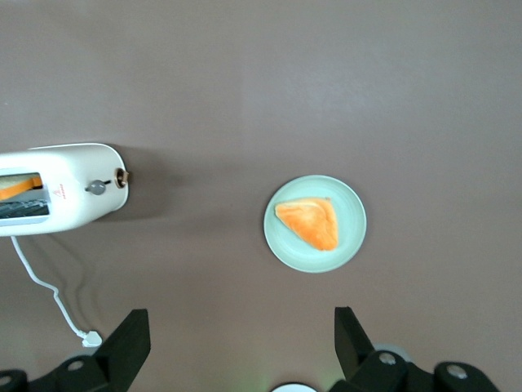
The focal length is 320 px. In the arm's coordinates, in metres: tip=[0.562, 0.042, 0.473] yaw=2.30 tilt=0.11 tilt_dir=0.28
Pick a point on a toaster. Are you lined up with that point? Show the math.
Toaster: pixel (73, 184)
Going straight down, the gripper lands at: (271, 169)
Error right in the image ≈ -0.295 m
Error up in the image ≈ 0.006 m (measured parallel to the ground, though from here the point appears below the landing spot)
Image right, in the arm's axes = (cos(yaw), sin(yaw)) = (cos(2.30), sin(2.30)) = (-0.666, 0.746)
Image up, in the arm's axes = (-sin(yaw), cos(yaw)) = (-0.746, -0.666)
Move = error right × image right + error up × image up = -0.295 × (-0.666, 0.746) + 0.006 × (-0.746, -0.666) = (0.192, -0.224) m
Goal = tip + move = (0.562, 0.042) + (0.192, -0.224) = (0.754, -0.182) m
Distance to move = √(0.192² + (-0.224)²) = 0.295 m
Lined up (within 0.02 m)? 0.295 ≥ 0.02, so no
